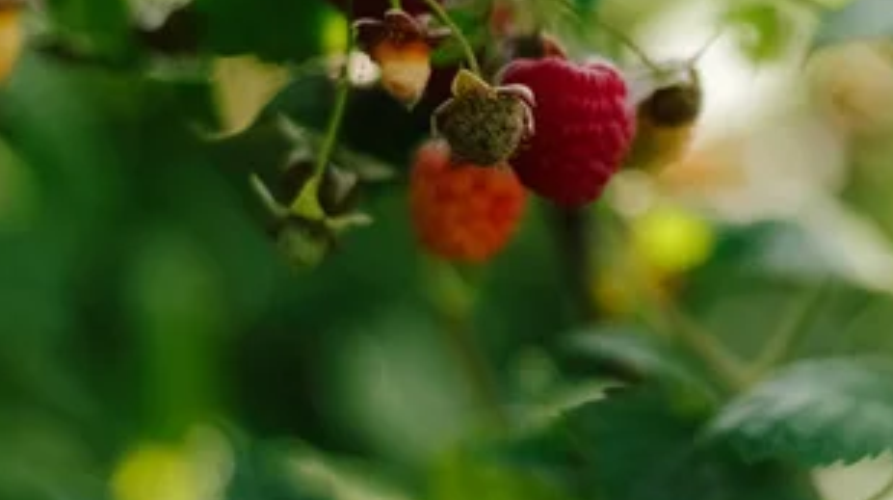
[request] What's the depth to the unripe orange raspberry at (x=463, y=206)? (in centimeters) Number only.
[reply] 40.6
[request] What is the length of the ripe red raspberry at (x=573, y=128) at its widest or tallest, whichever is longer? (in centimeters) Number only.
[reply] 1.8
[request] Give me the width of the unripe orange raspberry at (x=463, y=206), please. (in centimeters) Number only.
[reply] 1.6
[request] What's the camera's distance to the ripe red raspberry at (x=573, y=128)? (in centimeters) Number only.
[reply] 36.6
